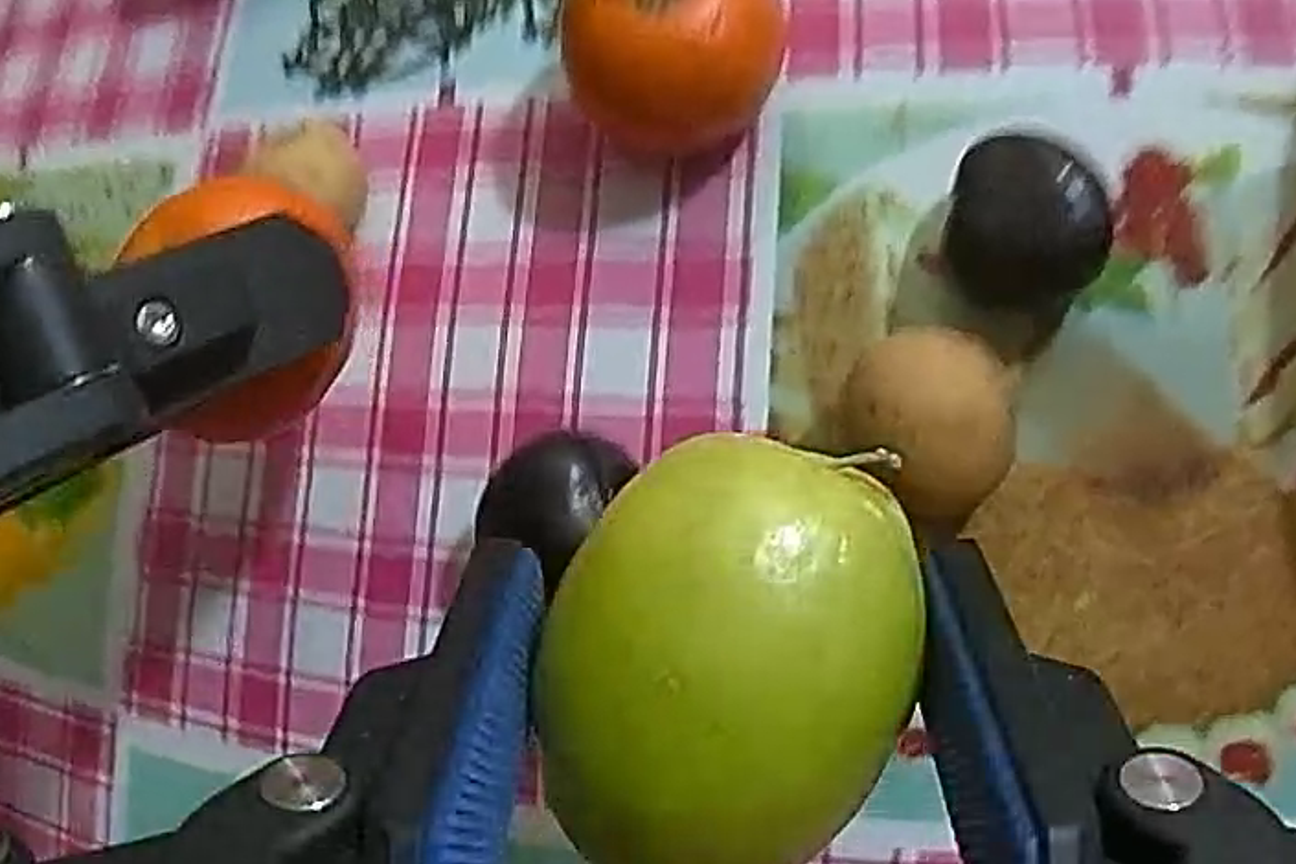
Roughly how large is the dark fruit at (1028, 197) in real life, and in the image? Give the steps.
Physical span ≈ 2.6 cm
Endpoints: (1028, 133), (1028, 307)
Apparent span = 307 − 133 = 174 px
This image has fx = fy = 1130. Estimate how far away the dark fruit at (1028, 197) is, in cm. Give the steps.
Distance = focal length × physical span ÷ apparent span = 1130 × 2.6 ÷ 174 = 16.9 cm
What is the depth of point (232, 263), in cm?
12.0
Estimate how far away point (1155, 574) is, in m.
0.155
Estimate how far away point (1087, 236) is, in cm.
15.5
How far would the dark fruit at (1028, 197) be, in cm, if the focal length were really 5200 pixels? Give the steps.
Distance = focal length × physical span ÷ apparent span = 5200 × 2.6 ÷ 174 = 77.7 cm
